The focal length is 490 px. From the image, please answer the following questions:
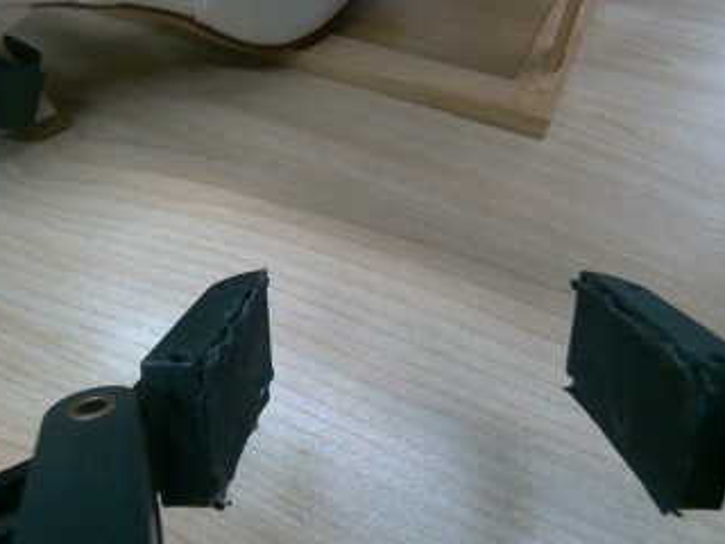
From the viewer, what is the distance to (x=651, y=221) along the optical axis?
0.17m

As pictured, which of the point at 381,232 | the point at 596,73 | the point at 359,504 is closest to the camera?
the point at 359,504

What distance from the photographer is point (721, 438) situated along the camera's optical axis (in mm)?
66

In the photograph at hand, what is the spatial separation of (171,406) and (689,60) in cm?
27.9

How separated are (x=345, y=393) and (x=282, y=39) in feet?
0.55

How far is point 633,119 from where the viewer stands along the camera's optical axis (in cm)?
20.8

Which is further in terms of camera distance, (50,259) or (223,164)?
(223,164)

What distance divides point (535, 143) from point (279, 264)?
11.5 centimetres

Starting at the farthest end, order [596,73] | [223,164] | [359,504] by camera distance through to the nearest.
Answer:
[596,73] → [223,164] → [359,504]

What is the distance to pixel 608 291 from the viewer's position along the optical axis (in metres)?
0.09

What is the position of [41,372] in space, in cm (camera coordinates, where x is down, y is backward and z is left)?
(2.9, -14.2, 9.1)

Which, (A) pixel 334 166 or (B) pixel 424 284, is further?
(A) pixel 334 166

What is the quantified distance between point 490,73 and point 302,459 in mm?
183

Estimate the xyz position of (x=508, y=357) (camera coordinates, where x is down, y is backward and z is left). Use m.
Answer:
(0.025, -0.143, -0.043)

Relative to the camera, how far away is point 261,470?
0.413 ft

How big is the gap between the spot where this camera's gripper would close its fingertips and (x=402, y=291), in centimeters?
4.5

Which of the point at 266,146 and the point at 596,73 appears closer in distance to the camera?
the point at 266,146

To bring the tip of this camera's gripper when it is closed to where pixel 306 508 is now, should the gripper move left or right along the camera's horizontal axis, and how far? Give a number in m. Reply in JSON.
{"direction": "left", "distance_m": 0.026}

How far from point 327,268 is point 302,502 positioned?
71mm

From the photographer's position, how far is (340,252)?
166mm

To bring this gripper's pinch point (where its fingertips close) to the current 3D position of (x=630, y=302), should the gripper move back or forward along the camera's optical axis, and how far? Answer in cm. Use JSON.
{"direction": "back", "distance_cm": 3.1}

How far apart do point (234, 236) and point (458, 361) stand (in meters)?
0.09

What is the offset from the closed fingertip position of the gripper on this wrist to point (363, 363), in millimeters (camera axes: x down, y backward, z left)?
(20, -31, 12)

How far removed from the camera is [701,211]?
17.7 cm

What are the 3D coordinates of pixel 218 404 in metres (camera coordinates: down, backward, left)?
(0.019, -0.070, 0.020)

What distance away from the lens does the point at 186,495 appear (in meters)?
0.07

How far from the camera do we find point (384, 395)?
0.450 ft
